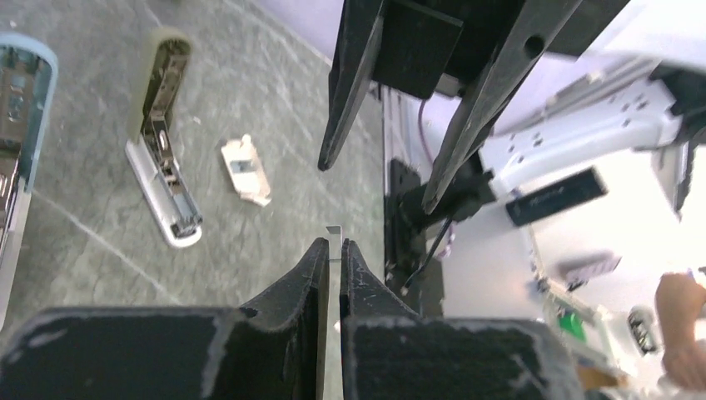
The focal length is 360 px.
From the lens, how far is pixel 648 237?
172.7 cm

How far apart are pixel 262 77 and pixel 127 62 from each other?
0.538 ft

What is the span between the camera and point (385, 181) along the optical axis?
57.0 centimetres

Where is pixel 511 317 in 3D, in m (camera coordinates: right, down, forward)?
(0.298, 0.216, 0.668)

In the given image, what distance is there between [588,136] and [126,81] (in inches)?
19.06

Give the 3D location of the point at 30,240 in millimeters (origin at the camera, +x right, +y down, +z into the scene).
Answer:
(-219, 26, 242)

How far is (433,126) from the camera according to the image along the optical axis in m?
0.783

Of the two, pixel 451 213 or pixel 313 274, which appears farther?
pixel 451 213

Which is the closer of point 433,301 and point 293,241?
point 293,241

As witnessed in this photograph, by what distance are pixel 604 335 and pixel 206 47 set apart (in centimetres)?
108.2

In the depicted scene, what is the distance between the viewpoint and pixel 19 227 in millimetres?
231

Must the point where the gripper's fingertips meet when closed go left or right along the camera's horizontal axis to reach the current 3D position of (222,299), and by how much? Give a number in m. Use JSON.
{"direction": "left", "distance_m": 0.108}

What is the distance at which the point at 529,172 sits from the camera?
0.430 m

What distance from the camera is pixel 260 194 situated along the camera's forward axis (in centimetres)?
38.3

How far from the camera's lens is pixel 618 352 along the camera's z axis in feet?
2.909

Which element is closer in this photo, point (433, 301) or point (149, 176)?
point (149, 176)

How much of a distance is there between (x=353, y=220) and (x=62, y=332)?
44.7cm

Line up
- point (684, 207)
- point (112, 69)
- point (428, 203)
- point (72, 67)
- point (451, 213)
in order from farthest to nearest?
point (684, 207) → point (451, 213) → point (112, 69) → point (72, 67) → point (428, 203)

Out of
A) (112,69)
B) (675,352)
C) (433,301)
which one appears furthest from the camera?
(675,352)

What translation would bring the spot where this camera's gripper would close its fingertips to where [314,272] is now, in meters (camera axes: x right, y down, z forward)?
(-0.005, 0.003, -0.046)

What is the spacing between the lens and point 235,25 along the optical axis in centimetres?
48.1

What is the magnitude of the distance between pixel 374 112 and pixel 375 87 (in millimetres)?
71

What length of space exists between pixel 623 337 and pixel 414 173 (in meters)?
0.757

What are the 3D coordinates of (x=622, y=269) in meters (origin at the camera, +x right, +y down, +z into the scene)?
(1.430, 0.356, 1.881)

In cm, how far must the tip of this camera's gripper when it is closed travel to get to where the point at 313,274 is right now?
4.8

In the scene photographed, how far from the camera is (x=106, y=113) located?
31.2cm

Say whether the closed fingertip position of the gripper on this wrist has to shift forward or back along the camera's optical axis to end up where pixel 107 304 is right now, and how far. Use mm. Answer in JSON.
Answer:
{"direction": "forward", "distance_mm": 107}
